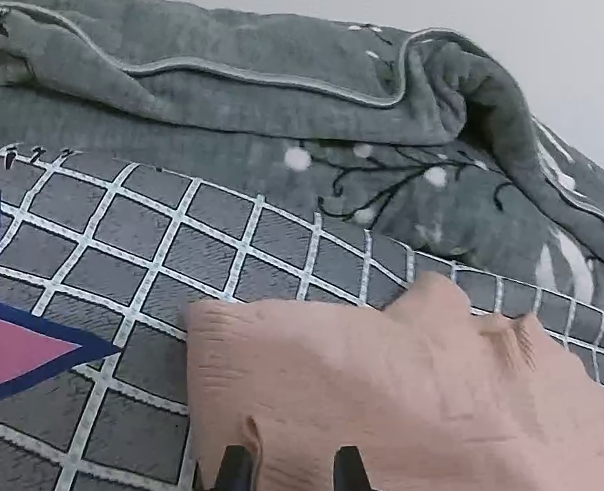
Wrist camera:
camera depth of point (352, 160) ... 32.9 cm.
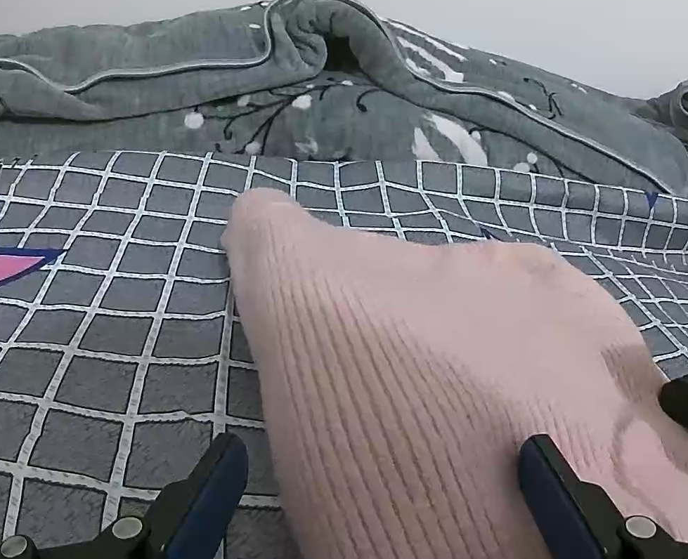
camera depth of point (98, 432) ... 15.3 cm.
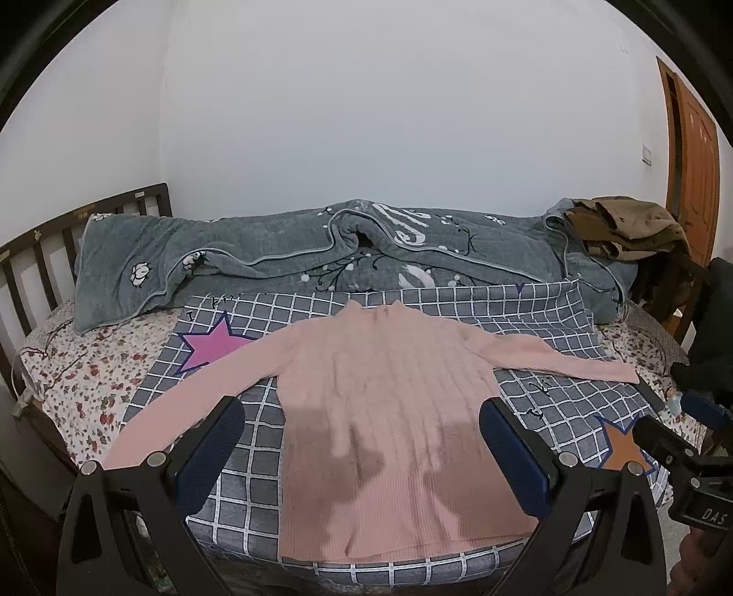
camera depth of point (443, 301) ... 65.5 cm.
